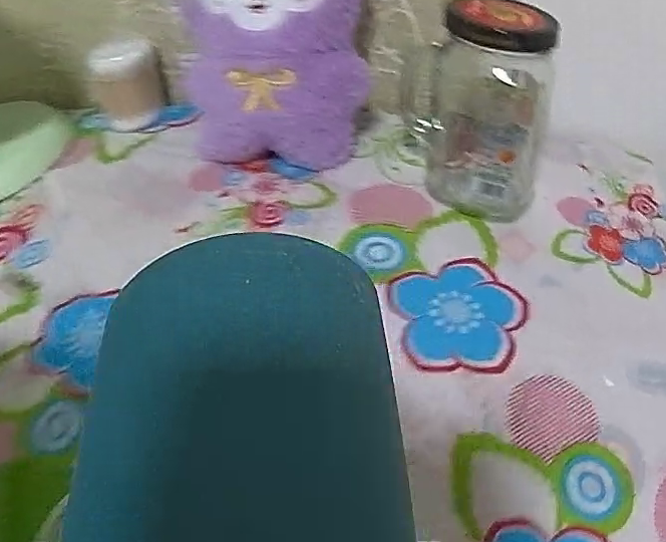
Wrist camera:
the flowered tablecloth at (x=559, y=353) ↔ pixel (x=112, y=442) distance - 12 in
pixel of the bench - not visible
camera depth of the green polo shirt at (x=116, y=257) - green polo shirt not visible
